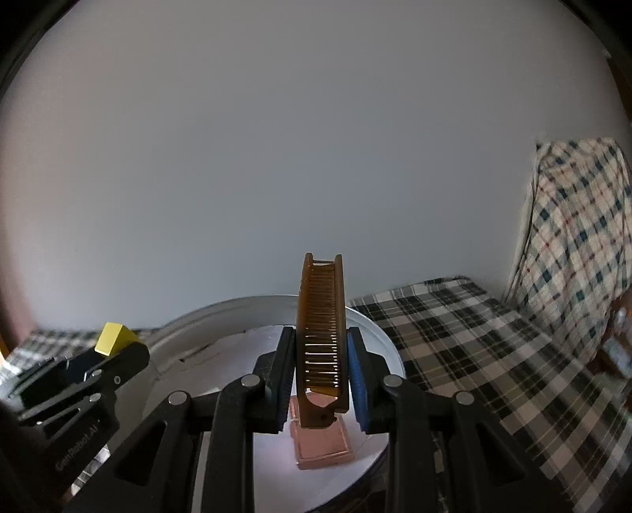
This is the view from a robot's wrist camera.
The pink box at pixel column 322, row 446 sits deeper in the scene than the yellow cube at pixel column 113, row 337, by 3 cm.
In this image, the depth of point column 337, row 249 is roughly 36 cm.
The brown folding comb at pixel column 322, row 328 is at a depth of 12 cm.
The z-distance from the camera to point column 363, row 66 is 26 cm.
